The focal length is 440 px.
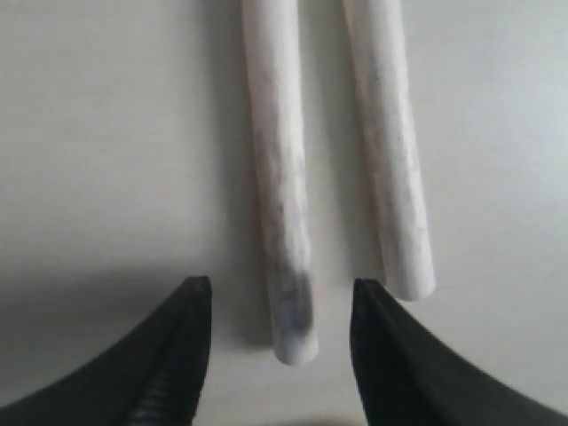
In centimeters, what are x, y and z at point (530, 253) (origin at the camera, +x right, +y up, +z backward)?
(8.7, -2.1, -15.4)

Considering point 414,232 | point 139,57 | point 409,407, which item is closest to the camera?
point 409,407

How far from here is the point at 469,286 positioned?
152 mm

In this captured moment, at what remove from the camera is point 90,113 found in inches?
4.42

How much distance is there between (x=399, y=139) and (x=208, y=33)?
6.2 centimetres

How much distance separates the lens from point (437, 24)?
0.414 feet

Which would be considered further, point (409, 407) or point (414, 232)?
point (414, 232)

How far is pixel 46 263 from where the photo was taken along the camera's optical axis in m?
0.119

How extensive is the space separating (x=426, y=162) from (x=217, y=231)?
68mm

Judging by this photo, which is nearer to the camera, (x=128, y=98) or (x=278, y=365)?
(x=128, y=98)

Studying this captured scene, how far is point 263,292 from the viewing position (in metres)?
0.136

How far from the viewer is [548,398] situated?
174 millimetres

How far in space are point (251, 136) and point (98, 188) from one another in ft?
0.143

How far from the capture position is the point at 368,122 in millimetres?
128

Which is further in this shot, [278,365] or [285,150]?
[278,365]

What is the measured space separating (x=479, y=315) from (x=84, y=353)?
0.428ft

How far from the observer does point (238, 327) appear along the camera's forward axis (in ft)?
0.449

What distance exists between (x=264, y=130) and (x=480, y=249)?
85 mm

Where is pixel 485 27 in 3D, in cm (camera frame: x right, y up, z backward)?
(5.9, 4.9, -13.0)

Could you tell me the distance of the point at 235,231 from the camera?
0.129 meters

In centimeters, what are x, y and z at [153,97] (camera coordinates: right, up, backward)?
(-3.4, 2.5, -11.5)

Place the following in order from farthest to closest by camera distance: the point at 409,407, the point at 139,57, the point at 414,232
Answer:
the point at 414,232 > the point at 139,57 > the point at 409,407

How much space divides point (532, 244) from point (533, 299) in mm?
22
